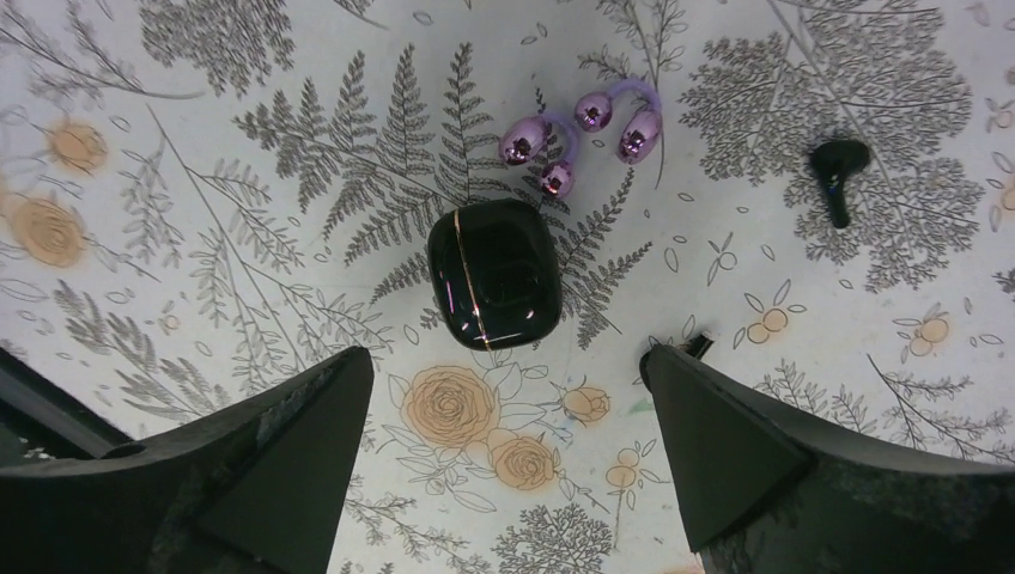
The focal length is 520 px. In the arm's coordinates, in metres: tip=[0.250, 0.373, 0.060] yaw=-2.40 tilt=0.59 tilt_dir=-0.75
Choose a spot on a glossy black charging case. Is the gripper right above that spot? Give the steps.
Glossy black charging case: pixel (494, 275)
Spot straight below the gripper: (515, 319)
Offset right in the picture ≈ -0.008 m
Offset up in the picture ≈ 0.015 m
Picture right, in the arm's axes = (cos(yaw), sin(yaw)) = (cos(-2.40), sin(-2.40)) = (-0.737, -0.675)
Picture up, in the arm's axes = (-sin(yaw), cos(yaw)) = (0.675, -0.737)
Move = offset right × picture right + offset up × picture up = -0.008 × (-0.737, -0.675) + 0.015 × (0.675, -0.737) = (0.016, -0.006) m
New position = tip + move = (0.250, 0.373) + (0.016, -0.006) = (0.266, 0.367) m
Length of the move = √(0.016² + (-0.006)²) = 0.017 m
Lined up (within 0.02 m)? 0.017 < 0.02, so yes
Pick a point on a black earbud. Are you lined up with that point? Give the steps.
Black earbud: pixel (840, 158)
Spot straight below the gripper: (515, 319)
Offset right in the picture ≈ 0.108 m
Offset up in the picture ≈ 0.053 m
Picture right, in the arm's axes = (cos(yaw), sin(yaw)) = (cos(-2.40), sin(-2.40)) = (-0.737, -0.675)
Picture up, in the arm's axes = (-sin(yaw), cos(yaw)) = (0.675, -0.737)
Move = offset right × picture right + offset up × picture up = 0.108 × (-0.737, -0.675) + 0.053 × (0.675, -0.737) = (-0.044, -0.112) m
New position = tip + move = (0.250, 0.373) + (-0.044, -0.112) = (0.206, 0.261) m
Length of the move = √((-0.044)² + (-0.112)²) = 0.120 m
Lined up (within 0.02 m)? 0.120 ≥ 0.02, so no
